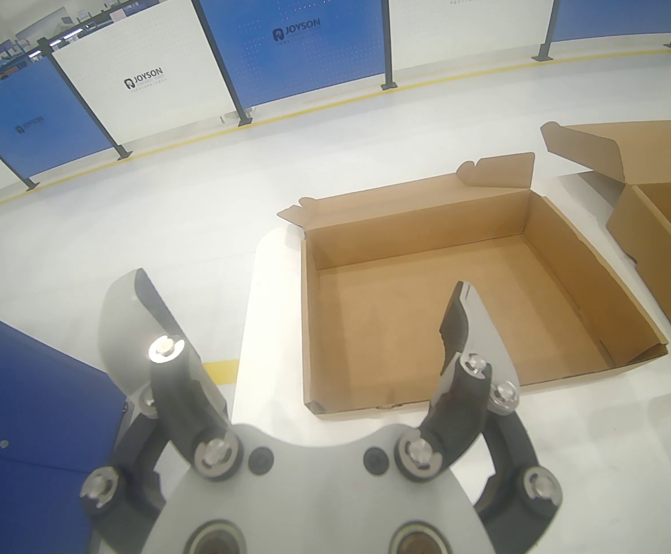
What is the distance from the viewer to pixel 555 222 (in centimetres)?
32.5

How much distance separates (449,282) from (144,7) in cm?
312.7

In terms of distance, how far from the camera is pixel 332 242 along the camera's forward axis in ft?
1.28

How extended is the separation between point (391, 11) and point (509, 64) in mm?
1295

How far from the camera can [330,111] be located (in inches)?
98.81

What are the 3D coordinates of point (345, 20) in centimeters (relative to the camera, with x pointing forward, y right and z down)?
(216.5, 9.0, -216.3)

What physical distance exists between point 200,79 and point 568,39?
353.2 cm

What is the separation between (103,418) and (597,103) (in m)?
3.48

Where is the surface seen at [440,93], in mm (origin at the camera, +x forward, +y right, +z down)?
(2366, 932, -1632)

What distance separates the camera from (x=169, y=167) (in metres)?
2.42

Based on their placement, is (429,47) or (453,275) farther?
(429,47)

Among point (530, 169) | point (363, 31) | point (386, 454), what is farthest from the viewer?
point (363, 31)

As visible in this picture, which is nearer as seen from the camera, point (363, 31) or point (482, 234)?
point (482, 234)

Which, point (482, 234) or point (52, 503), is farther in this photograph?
point (52, 503)

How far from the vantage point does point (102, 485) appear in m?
0.06

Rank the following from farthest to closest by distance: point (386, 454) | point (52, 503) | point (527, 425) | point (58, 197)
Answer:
point (58, 197) → point (52, 503) → point (527, 425) → point (386, 454)

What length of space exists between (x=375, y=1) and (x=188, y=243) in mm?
2432

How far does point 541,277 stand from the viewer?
344 mm

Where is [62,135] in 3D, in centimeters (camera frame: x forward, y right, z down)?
(255.3, -291.5, -150.6)

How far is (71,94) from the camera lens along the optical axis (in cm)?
226.2

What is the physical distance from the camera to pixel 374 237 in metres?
0.39

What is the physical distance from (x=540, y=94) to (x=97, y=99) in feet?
13.05

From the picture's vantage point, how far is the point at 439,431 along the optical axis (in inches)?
2.62
